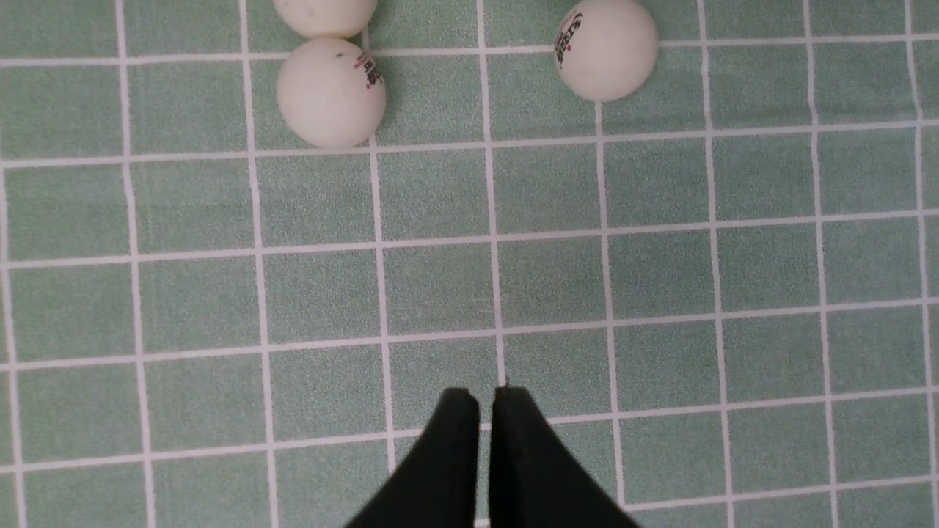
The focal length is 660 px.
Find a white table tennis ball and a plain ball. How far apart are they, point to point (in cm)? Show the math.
White table tennis ball: at (607, 35), depth ≈ 24.4 cm
Plain ball: at (308, 23), depth ≈ 24.4 cm
Gap across the image ≈ 11.0 cm
Depth gap = 24.4 − 24.4 = 0.0 cm
Straight-line distance = √(gap across the image² + depth gap²) = √(11.0² + 0.0²) = 11.0 cm
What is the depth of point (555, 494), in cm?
8.0
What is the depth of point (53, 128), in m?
0.258
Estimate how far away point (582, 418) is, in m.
0.278
